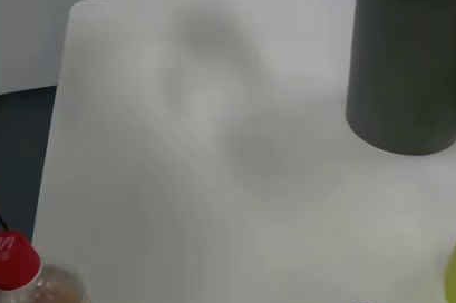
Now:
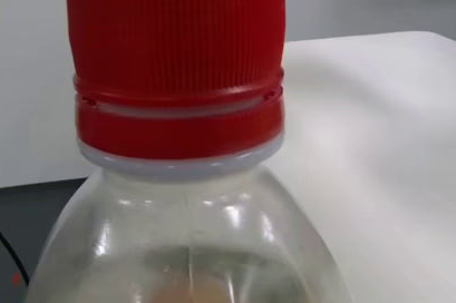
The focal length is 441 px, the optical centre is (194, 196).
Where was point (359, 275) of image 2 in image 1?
[189, 226]
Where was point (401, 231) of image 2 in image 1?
[225, 192]
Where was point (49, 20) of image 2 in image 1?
out of view
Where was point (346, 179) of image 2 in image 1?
[204, 150]
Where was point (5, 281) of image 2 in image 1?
out of view
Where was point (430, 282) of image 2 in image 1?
[227, 229]
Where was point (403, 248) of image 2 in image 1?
[220, 206]
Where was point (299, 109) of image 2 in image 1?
[190, 77]
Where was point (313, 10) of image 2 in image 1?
out of view
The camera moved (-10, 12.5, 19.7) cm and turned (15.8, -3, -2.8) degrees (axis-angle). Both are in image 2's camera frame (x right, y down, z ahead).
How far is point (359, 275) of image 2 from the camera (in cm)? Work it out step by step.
Match in image 1: (189, 226)
Lens distortion: small
With the camera's turn undone = (189, 226) rotated by (-15.8, 3, 2.8) degrees = (208, 354)
Shift in x = 208 - 359 = -151 px
Pixels from centre = 208 - 194 = 14 px
Depth = (focal length · move right - pixels from centre · move ahead) / shift = (441 · (-10) - 14 · 19.7) / (-151) = (-4410 - 275.8) / (-151) = -4685.8 / (-151) = 31.0 cm
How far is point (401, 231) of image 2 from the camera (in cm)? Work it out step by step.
Match in image 1: (225, 192)
Lens distortion: small
With the camera's turn undone = (225, 192) rotated by (-15.8, 3, 2.8) degrees = (247, 319)
Shift in x = 247 - 401 = -154 px
Pixels from centre = 247 - 194 = 53 px
Depth = (focal length · move right - pixels from centre · move ahead) / shift = (441 · (-10) - 53 · 19.7) / (-154) = (-4410 - 1044.1) / (-154) = -5454.1 / (-154) = 35.4 cm
